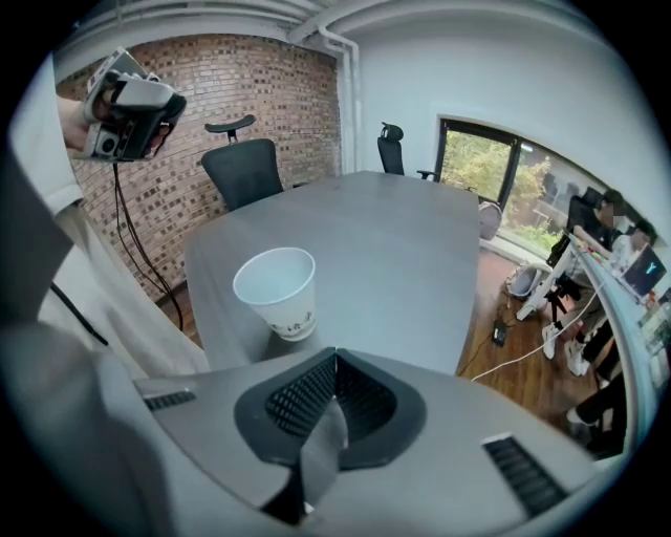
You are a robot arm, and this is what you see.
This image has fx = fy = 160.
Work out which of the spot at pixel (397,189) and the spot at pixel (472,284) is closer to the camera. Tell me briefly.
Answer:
Should be the spot at pixel (472,284).
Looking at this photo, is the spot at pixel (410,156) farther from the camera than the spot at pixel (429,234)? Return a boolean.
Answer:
True
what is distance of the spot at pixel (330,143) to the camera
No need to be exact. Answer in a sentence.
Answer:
It's 187 cm away.
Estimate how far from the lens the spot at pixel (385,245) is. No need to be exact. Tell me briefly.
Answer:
Close to 30 cm.
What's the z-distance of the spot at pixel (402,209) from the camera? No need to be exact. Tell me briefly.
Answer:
Close to 45 cm.
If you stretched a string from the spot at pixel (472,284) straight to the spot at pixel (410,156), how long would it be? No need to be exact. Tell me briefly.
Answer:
Approximately 205 cm.
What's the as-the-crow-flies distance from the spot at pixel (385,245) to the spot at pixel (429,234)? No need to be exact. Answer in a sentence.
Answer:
That's roughly 13 cm.
